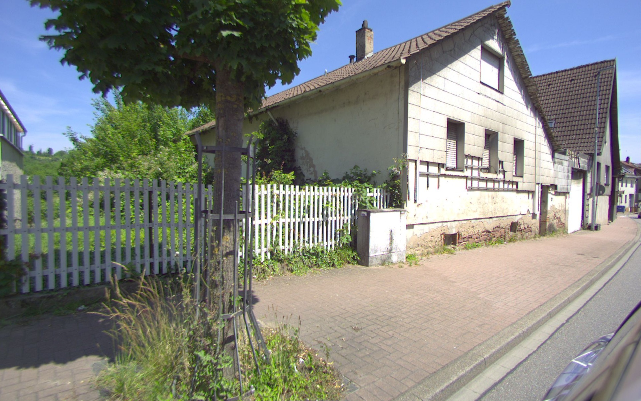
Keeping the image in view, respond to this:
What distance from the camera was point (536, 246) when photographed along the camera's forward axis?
9.70 metres

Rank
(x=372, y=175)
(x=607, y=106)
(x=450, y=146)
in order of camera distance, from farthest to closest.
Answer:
(x=607, y=106)
(x=450, y=146)
(x=372, y=175)

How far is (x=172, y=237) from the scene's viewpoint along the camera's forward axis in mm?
7048

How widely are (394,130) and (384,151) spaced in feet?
1.62

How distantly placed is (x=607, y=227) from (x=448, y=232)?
52.6 ft

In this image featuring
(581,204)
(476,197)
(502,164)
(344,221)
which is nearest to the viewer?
(344,221)

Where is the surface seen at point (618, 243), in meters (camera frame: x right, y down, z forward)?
(10.35, 1.54, 11.36)

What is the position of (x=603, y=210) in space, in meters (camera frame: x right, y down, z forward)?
(17.44, 0.80, 20.15)

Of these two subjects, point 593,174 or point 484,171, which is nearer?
point 484,171

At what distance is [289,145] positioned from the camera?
9.92m

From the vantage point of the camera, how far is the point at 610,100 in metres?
18.8

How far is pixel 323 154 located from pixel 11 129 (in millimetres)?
15285

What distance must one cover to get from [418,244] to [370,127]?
9.23ft

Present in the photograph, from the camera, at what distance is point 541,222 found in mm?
12927

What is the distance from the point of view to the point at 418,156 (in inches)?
285

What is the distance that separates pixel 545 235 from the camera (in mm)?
13352

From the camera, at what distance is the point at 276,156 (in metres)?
9.67

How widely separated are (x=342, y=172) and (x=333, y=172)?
0.31m

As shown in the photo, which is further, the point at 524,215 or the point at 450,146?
the point at 524,215

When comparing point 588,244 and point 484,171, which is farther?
point 588,244

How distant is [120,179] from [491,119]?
9499mm

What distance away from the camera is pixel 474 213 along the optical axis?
9.13m

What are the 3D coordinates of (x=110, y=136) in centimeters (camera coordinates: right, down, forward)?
(-1115, -314, 1796)
